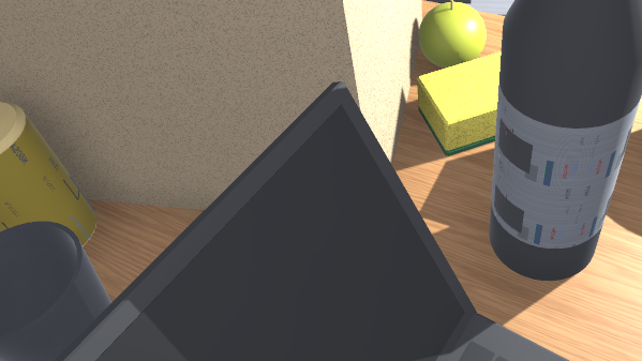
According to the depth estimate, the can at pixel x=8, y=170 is 16.6 inches from the camera.
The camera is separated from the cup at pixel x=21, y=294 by 16.5 inches.
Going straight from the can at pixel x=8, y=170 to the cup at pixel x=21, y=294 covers 3.3 inches.
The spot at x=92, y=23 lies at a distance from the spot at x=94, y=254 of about 8.0 inches.
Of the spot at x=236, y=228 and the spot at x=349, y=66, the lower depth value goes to the spot at x=236, y=228.
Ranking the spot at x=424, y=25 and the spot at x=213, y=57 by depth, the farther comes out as the spot at x=424, y=25.
